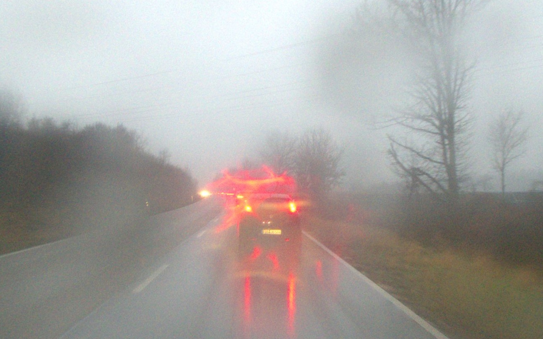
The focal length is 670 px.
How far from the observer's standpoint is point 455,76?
34195 millimetres

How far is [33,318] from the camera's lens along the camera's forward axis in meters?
7.94

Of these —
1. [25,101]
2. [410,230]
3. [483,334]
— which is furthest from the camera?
[25,101]

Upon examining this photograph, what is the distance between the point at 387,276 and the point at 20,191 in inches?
853

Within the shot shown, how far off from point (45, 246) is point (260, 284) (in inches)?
245

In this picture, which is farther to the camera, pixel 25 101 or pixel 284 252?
pixel 25 101

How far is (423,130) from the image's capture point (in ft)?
119

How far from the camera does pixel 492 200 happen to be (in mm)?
22070

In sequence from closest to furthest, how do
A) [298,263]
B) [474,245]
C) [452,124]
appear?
1. [298,263]
2. [474,245]
3. [452,124]

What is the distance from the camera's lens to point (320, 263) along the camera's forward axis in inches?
649

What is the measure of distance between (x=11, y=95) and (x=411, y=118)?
63.9ft

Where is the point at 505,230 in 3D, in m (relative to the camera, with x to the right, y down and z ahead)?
(6.18, 1.55, 17.69)

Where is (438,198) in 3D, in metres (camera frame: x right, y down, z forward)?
(7.28, 1.22, 29.26)

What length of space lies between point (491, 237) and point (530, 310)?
8021 mm

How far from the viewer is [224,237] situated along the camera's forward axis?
1672cm

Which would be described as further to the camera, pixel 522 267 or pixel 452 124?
pixel 452 124

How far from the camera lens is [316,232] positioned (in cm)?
1649

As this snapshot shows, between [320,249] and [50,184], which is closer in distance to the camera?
[320,249]

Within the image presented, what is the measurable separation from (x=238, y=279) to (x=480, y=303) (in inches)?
308

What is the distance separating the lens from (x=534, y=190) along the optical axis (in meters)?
16.5

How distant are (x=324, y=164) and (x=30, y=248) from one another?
50.5m

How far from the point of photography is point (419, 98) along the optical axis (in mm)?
35228

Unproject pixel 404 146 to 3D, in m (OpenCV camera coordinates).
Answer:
(7.20, -1.18, 36.35)
